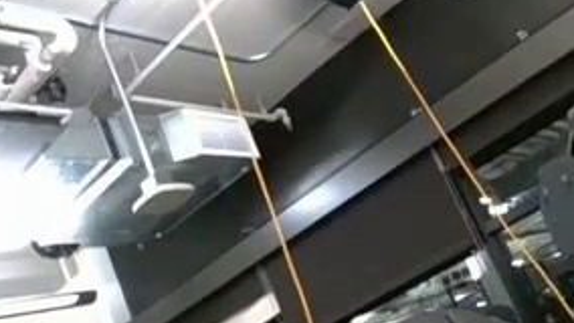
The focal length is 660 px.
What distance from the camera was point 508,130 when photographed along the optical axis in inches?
100.55

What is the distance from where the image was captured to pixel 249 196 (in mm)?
3277

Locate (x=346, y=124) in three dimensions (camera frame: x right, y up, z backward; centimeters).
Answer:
(27.5, 16.5, -297.2)

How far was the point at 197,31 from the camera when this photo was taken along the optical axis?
2641 mm

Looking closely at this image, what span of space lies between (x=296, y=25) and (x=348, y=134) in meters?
0.521

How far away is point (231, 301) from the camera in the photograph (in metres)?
3.306

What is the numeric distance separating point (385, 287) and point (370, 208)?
35.4cm

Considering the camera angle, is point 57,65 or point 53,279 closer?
point 57,65

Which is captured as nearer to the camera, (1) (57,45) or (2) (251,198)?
(1) (57,45)

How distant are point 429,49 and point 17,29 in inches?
59.96

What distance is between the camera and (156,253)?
362.1 cm

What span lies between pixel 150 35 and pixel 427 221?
4.290 ft

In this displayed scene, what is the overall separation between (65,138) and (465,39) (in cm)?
160.8

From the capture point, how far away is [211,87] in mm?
2984

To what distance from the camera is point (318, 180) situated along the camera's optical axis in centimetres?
303.5

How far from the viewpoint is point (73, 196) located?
2.978m

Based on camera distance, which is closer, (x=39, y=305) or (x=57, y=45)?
(x=57, y=45)

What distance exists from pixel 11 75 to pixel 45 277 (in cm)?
145.2

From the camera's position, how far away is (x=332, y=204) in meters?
2.953

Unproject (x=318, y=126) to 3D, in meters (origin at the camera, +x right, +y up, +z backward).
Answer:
(0.153, 0.159, -3.066)

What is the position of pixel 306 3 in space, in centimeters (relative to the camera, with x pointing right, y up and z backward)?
(8.7, 63.0, -271.2)
